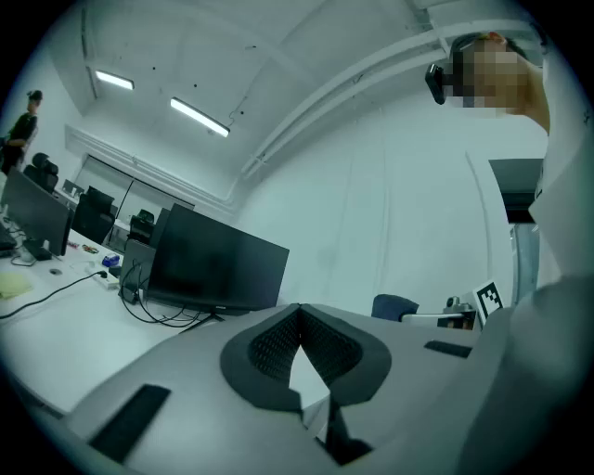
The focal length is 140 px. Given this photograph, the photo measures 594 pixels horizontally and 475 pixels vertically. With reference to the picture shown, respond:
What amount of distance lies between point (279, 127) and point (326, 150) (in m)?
0.81

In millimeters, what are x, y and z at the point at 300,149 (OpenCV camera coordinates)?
(37, -1427, 2081)

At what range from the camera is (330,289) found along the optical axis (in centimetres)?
80.0

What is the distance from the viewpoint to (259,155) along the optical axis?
2.39 metres

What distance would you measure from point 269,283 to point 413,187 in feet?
3.11

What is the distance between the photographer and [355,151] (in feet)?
3.60

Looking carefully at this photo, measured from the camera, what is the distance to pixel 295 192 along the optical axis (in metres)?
1.61

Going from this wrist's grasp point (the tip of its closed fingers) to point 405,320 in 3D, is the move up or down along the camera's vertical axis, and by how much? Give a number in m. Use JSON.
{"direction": "down", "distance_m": 0.077}

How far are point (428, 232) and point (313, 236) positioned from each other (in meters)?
0.77

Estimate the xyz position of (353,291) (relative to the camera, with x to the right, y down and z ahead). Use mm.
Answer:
(295, 297, 692)

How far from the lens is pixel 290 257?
1230 mm

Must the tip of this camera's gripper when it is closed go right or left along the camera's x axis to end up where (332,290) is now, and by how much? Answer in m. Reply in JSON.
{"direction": "right", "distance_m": 0.199}

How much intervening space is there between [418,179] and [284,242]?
1.17m

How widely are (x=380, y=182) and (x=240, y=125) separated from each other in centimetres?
291.2

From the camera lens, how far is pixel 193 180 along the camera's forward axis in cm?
260.0

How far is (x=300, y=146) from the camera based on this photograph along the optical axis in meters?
2.15

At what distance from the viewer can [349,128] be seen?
1296mm

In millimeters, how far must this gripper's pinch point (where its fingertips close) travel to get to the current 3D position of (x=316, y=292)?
827

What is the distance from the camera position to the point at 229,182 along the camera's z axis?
312.0 cm

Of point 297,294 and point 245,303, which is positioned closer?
point 245,303

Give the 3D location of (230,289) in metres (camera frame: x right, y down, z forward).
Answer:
(-0.302, 0.240, 0.570)

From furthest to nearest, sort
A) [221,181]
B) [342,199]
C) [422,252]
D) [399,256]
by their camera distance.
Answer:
[221,181]
[342,199]
[399,256]
[422,252]

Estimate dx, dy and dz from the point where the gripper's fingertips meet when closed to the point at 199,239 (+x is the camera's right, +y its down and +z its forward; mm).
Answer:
(-398, -40, 376)

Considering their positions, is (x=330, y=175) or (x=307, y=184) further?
(x=307, y=184)

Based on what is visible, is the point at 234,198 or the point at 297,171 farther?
the point at 234,198

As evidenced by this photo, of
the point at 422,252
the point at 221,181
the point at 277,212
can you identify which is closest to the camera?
the point at 422,252

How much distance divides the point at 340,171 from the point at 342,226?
57.6 centimetres
